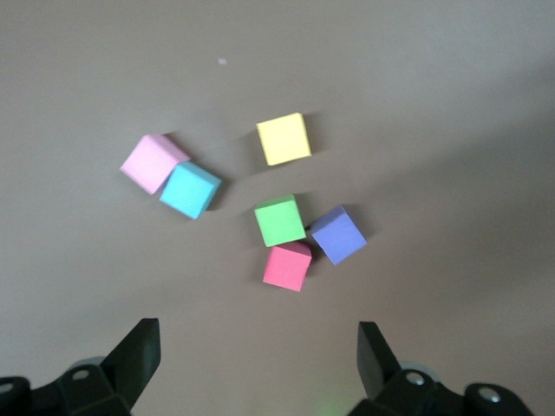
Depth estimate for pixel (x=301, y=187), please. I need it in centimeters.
54.5 centimetres
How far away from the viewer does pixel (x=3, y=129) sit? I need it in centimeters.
53.3 centimetres
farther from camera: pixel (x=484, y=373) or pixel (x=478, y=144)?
Pixel (x=484, y=373)
